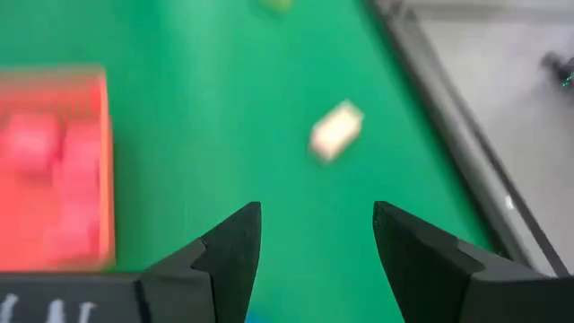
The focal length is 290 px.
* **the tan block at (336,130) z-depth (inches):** 12.4
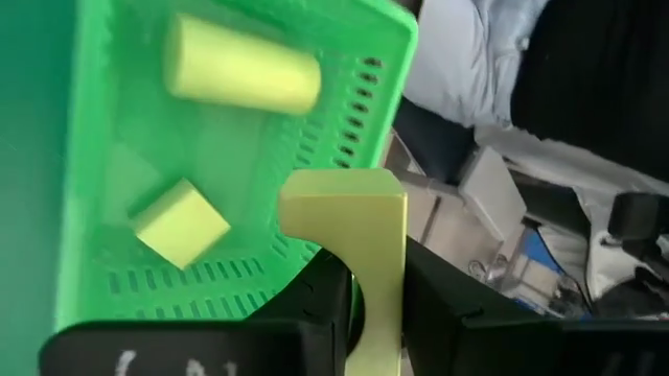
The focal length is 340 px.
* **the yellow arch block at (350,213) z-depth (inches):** 3.2
